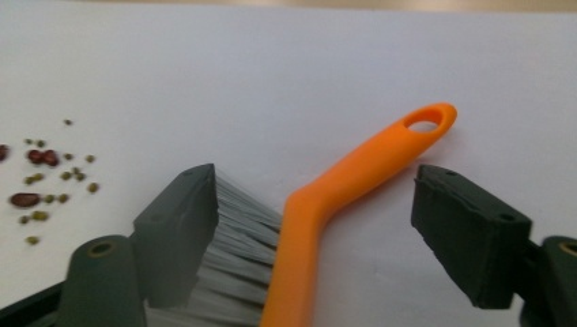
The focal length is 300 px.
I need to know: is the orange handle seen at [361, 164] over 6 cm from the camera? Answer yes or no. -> yes
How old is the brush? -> Can't tell from the photo.
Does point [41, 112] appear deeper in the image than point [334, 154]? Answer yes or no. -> yes
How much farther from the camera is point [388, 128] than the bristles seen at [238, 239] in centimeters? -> 3.1 cm
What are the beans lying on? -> A plain, whitish flat surface.
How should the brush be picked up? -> By its handle, not the bristles.
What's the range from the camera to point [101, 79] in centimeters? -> 26.1 cm
